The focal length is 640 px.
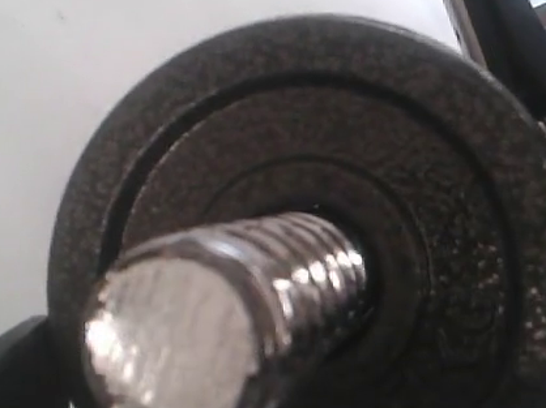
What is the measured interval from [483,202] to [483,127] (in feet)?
0.039

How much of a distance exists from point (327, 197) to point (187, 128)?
27 millimetres

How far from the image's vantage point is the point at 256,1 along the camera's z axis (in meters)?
0.360

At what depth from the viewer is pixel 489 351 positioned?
0.326 ft

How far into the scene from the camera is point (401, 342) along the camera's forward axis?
102mm

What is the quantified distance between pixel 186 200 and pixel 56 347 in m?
0.034

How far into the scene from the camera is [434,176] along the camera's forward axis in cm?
10.1

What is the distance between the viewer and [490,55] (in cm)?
17.0

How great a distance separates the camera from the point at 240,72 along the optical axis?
0.108 m

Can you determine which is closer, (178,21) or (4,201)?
(4,201)

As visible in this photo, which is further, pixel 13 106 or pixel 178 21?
pixel 178 21

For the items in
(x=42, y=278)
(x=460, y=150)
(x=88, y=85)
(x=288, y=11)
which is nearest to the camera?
(x=460, y=150)

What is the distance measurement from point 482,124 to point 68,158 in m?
0.174

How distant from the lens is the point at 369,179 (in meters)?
0.103

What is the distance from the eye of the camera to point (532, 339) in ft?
0.321

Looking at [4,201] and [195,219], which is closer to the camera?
[195,219]

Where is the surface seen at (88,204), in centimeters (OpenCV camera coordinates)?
(-3.2, 0.0, 11.3)

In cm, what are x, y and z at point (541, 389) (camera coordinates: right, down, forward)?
(4.1, 2.8, 9.7)

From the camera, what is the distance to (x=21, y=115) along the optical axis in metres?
0.234

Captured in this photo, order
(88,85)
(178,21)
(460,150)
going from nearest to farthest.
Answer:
(460,150)
(88,85)
(178,21)

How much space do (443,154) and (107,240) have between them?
58 mm

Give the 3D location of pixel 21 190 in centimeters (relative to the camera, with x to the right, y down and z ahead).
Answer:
(-8.4, -0.4, 22.1)

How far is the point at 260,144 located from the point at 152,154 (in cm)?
1.9
